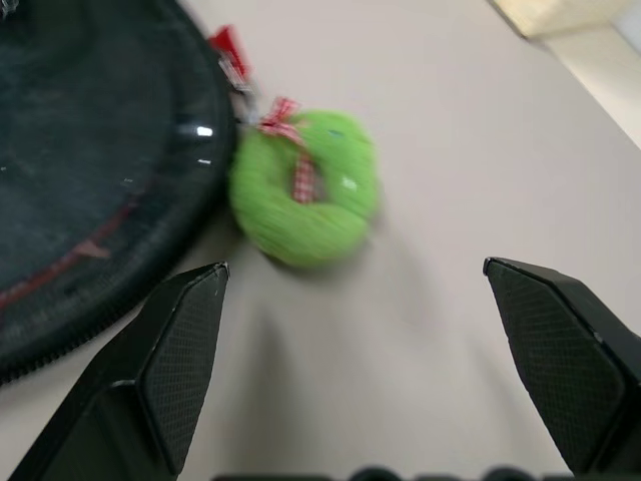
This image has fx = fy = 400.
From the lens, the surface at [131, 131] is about 13.6cm away.
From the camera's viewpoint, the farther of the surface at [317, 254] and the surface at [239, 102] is the surface at [239, 102].
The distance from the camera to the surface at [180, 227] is 12.4cm.
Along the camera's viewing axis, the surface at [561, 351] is 7.3cm out.
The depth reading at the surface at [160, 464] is 6.8cm.
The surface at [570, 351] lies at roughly 7.0cm from the camera.
